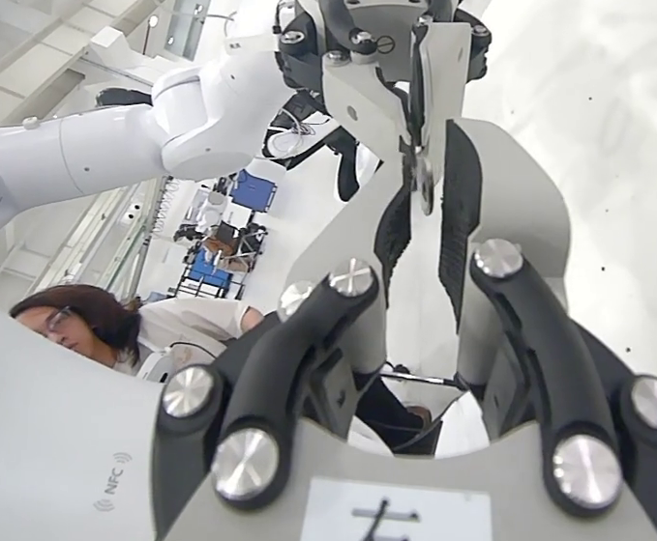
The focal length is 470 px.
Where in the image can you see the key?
(425,186)

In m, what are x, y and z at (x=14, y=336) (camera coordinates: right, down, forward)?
(-0.254, 0.052, 0.432)

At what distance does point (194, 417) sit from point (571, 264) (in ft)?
0.777

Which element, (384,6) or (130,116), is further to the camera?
(130,116)

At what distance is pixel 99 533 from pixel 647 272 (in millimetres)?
380

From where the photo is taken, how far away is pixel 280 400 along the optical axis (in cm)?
7.3

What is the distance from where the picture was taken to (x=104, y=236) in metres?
5.315

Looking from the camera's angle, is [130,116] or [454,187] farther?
[130,116]

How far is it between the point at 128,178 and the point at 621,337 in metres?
0.489

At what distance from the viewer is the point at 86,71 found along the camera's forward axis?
15.759 feet

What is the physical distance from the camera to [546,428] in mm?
65

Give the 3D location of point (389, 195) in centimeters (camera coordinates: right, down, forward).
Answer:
(1.5, -1.7, 11.0)

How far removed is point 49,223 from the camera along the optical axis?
5.220m

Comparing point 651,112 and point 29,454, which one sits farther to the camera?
point 29,454

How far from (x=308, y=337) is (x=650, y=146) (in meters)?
0.223

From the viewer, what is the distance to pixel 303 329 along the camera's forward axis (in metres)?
0.082

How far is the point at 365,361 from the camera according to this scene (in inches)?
3.70

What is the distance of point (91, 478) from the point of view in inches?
15.15
